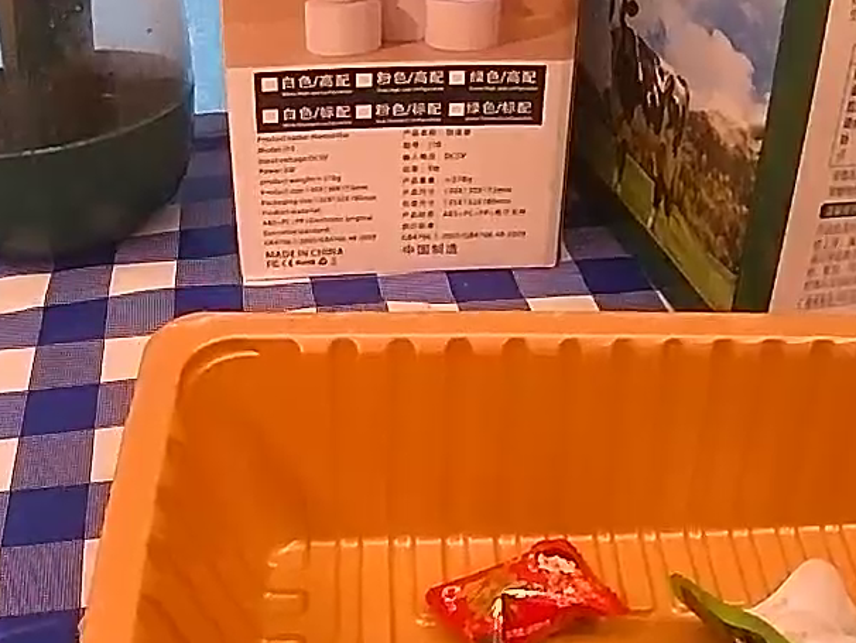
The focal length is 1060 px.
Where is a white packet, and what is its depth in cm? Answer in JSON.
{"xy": [831, 628], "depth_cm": 26.2}
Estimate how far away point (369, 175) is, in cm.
40.1
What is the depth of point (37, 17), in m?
0.374
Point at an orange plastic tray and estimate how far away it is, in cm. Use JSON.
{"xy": [591, 409], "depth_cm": 29.5}
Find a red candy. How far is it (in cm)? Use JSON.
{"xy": [527, 599], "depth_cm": 27.9}
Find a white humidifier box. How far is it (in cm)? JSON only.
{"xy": [400, 55], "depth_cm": 37.2}
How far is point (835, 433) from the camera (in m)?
0.310
